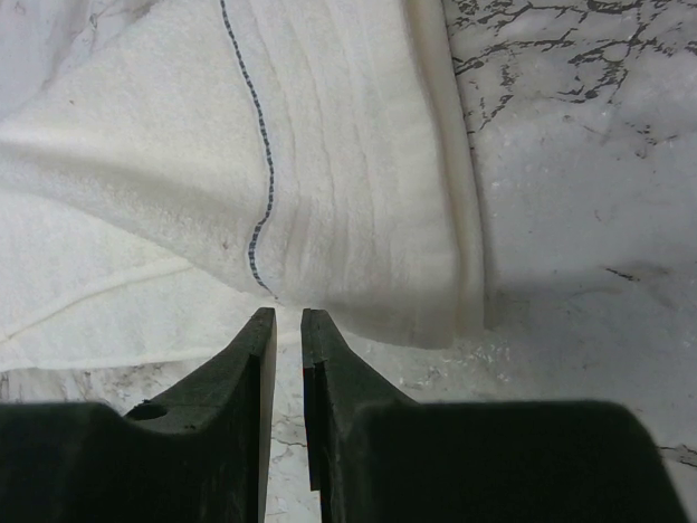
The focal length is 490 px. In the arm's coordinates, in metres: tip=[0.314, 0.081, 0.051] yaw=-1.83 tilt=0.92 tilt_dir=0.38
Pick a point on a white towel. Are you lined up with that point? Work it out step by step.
White towel: pixel (228, 176)
Where the gripper would land if it went straight down: (334, 301)
Error right in the picture ≈ -0.053 m
Error up in the picture ≈ 0.042 m
Picture right, in the arm's axes = (cos(yaw), sin(yaw)) = (cos(-1.83), sin(-1.83)) = (-0.256, -0.967)
Picture up, in the arm's axes = (-sin(yaw), cos(yaw)) = (0.967, -0.256)
Move = error right × picture right + error up × picture up = -0.053 × (-0.256, -0.967) + 0.042 × (0.967, -0.256) = (0.054, 0.040) m
Goal = tip + move = (0.314, 0.081) + (0.054, 0.040) = (0.368, 0.121) m
Distance to move = √(0.054² + 0.040²) = 0.067 m
Lined up (within 0.02 m)? 0.067 ≥ 0.02, so no
